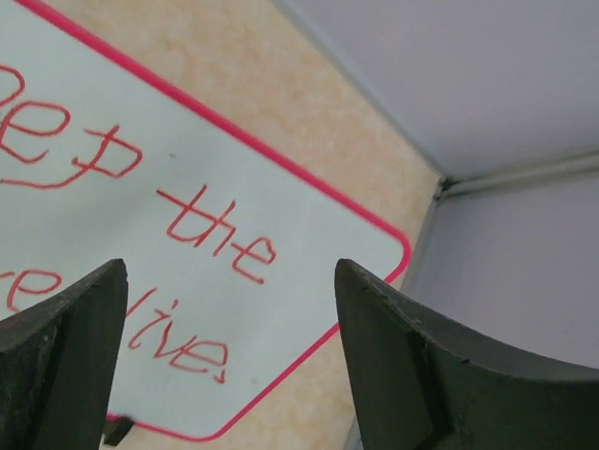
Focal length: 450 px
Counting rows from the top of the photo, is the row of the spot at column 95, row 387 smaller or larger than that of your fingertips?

The row number is larger for the spot at column 95, row 387.

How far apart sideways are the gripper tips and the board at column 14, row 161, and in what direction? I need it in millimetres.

It comes to 125 mm to the left.

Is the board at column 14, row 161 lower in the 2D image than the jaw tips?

No.

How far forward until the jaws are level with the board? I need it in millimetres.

Around 100 mm forward.

